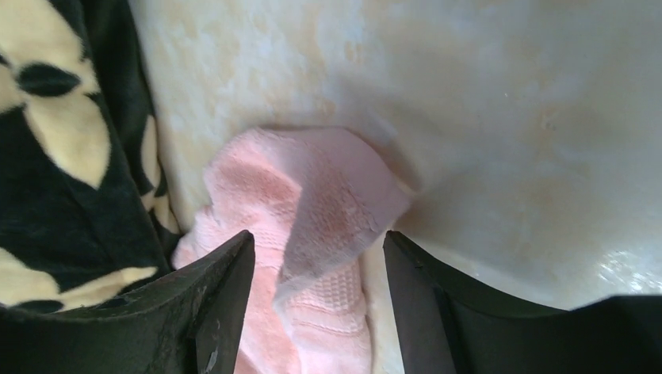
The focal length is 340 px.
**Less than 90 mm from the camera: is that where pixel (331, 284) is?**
no

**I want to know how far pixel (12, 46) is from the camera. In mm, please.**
176

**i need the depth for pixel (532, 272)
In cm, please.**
11.8

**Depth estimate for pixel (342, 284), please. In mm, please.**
174

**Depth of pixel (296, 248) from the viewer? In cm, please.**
14.4

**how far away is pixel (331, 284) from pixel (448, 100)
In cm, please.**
10.6

